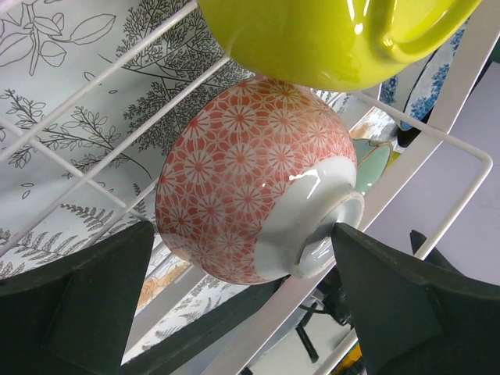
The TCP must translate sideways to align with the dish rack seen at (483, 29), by eleven centimetres to the right.
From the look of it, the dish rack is fourteen centimetres from the camera.
